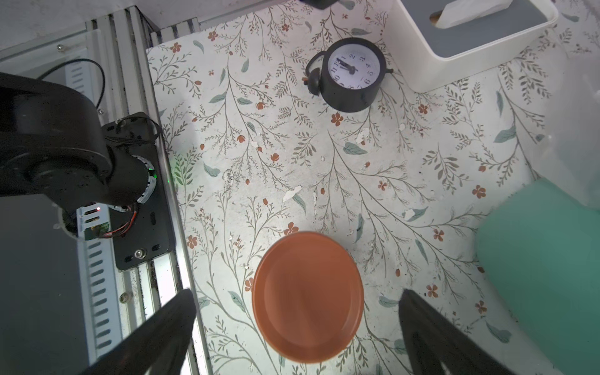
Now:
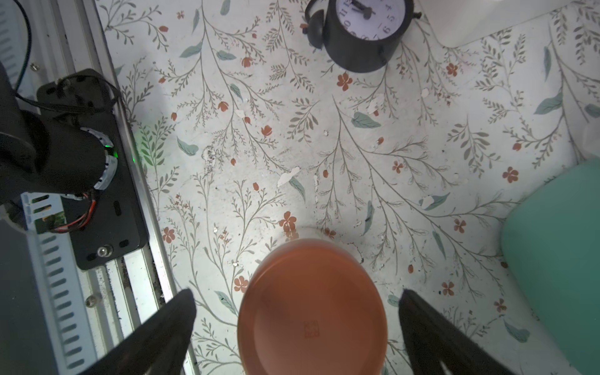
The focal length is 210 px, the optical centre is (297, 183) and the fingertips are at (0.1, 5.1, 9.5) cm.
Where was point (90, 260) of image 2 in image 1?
[127, 261]
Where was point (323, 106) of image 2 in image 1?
[320, 138]
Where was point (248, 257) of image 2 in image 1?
[257, 261]
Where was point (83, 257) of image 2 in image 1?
[122, 259]
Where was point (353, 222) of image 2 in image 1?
[347, 231]
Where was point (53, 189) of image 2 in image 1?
[109, 201]
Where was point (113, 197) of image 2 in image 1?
[150, 210]
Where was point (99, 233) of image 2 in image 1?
[137, 239]
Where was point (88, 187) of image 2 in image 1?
[133, 201]
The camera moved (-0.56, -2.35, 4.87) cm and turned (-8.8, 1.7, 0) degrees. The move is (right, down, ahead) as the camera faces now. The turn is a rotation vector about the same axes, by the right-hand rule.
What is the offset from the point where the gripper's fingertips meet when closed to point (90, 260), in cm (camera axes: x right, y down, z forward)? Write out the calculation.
In image 1: (127, 261)
Lens distortion: small
Without the rotation = (127, 261) rotated by (8.8, -1.7, 0) degrees = (124, 227)
Parallax in x = 124 − 90 = 34 px
Pixels from centre = 124 − 297 = -173 px
Depth = (focal length × move right − pixels from centre × move ahead) / parallax = (210 × (-0.56) − (-173) × 4.87) / 34 = (-117.6 − (-842.51)) / 34 = 724.91 / 34 = 21.3 cm
Right of the camera ≈ -21.1 cm
Down from the camera ≈ 7.3 cm
From the fingertips = (right, down, depth) − fingertips = (-21.1, 7.3, 21.3) − (0.1, 5.1, 9.5) = (-21.2, 2.2, 11.8) cm
If I closed now, would that point be between the fingertips? no
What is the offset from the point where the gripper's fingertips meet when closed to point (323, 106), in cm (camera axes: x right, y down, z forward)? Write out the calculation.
In image 1: (320, 138)
Lens distortion: small
Without the rotation = (320, 138) rotated by (8.8, -1.7, 0) degrees = (315, 103)
Parallax in x = 315 − 323 = -8 px, too small to triangulate
Depth ≈ 24.2 cm
Right of the camera ≈ 3.0 cm
Down from the camera ≈ -8.3 cm
From the fingertips = (right, down, depth) − fingertips = (3.0, -8.3, 24.2) − (0.1, 5.1, 9.5) = (2.9, -13.4, 14.7) cm
If I closed now, would that point be between the fingertips? no
